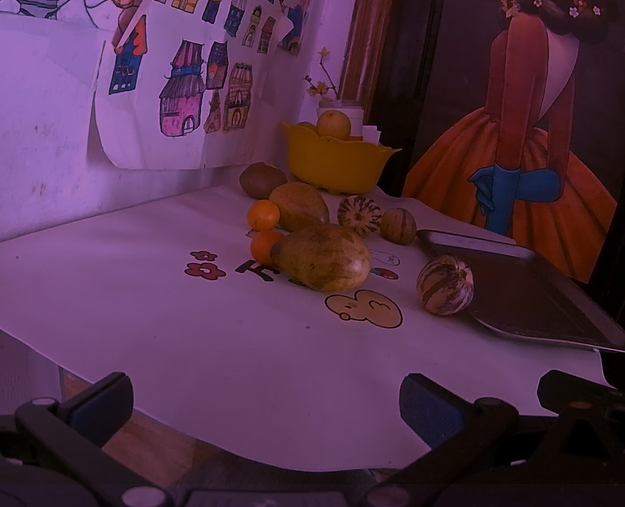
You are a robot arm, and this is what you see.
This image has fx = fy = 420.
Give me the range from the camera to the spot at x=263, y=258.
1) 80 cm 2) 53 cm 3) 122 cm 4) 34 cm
4)
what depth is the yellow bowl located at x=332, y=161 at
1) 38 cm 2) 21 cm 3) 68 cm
3)
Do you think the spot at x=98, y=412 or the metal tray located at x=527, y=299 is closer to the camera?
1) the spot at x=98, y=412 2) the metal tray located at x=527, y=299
1)
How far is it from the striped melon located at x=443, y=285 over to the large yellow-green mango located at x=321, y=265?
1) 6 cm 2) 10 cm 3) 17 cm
2)
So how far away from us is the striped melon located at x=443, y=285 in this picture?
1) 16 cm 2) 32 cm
2)
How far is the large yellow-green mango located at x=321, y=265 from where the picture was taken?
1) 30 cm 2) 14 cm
1)
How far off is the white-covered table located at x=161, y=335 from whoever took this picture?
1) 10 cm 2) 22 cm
2)
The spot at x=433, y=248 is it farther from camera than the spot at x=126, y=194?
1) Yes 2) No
1)
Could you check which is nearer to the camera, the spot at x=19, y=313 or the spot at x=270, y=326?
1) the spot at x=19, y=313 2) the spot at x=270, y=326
1)
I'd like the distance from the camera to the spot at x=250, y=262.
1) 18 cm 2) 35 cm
2)
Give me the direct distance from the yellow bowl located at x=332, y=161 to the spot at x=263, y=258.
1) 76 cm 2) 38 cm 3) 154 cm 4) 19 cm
2)
